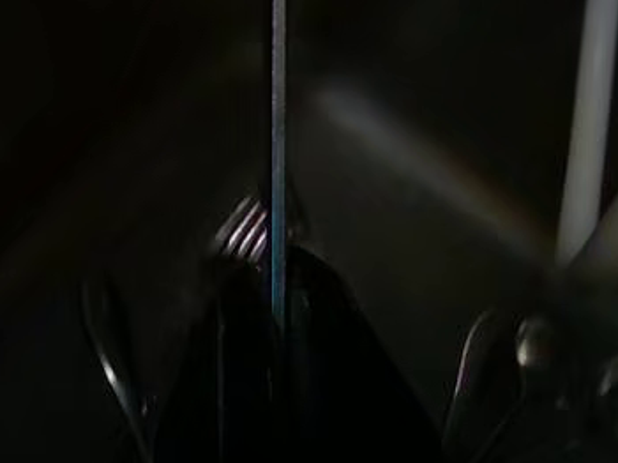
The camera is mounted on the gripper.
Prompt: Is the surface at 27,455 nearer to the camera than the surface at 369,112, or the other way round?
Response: The surface at 27,455.

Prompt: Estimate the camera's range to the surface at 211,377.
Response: 7.9cm.

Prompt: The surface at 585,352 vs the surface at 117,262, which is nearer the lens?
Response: The surface at 117,262.

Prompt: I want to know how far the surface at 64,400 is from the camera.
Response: 28.5cm.

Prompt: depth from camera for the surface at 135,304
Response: 30.9cm.

